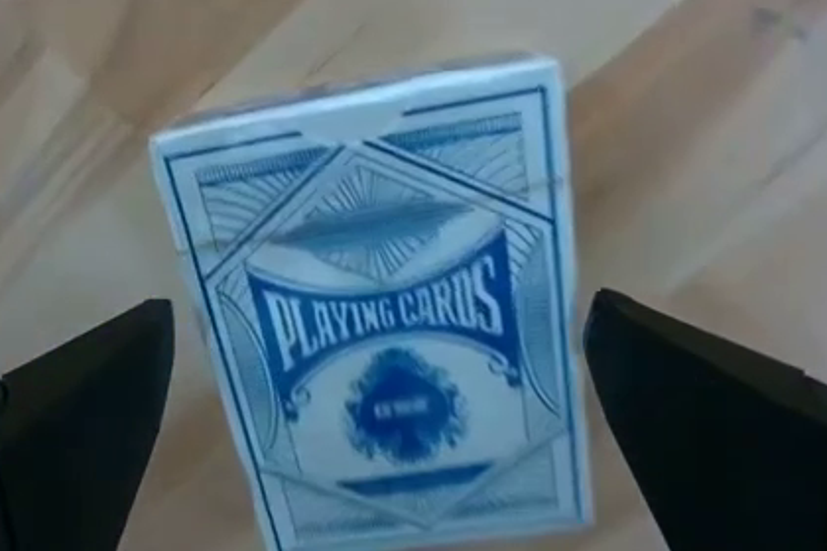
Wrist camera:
**Tell me how far the end effector's fingertips are from the blue-white card box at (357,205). I need it in millimeters.**
22

